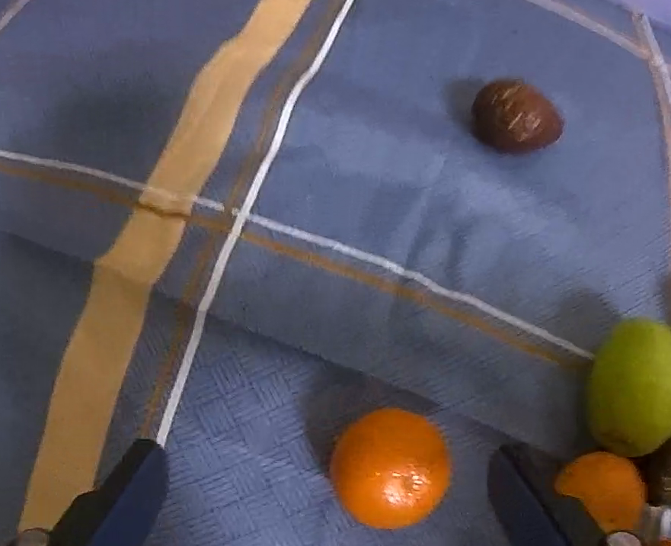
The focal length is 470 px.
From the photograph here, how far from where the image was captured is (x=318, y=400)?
0.149 meters

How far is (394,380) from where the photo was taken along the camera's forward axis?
0.153 m

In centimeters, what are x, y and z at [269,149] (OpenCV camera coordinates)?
(-2.7, -5.1, 18.6)

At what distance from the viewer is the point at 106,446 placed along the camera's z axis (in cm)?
13.8

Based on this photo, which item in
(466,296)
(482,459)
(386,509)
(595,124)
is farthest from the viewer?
(595,124)

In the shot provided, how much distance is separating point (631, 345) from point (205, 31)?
9.43 inches

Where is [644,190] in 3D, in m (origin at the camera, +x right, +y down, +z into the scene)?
(0.154, -0.045, 0.195)

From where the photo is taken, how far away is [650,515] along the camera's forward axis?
137 mm

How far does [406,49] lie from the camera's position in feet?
0.707

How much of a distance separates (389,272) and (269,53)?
0.125 metres

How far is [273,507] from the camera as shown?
0.135m

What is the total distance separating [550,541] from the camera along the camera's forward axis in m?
0.070

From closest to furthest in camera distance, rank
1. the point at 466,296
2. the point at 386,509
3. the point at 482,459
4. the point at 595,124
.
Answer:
the point at 386,509 → the point at 482,459 → the point at 466,296 → the point at 595,124

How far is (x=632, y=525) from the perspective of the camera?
11.5 centimetres

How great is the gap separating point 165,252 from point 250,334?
46 mm

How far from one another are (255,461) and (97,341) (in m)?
0.071

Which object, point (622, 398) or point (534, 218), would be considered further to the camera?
point (534, 218)

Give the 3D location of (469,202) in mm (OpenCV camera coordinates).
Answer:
(54, -29, 182)

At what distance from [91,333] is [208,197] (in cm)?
6.8

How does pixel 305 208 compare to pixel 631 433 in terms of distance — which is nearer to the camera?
pixel 631 433

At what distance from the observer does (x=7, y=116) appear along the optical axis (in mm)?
193

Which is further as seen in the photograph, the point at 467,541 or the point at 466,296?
the point at 466,296

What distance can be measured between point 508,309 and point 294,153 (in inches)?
4.08
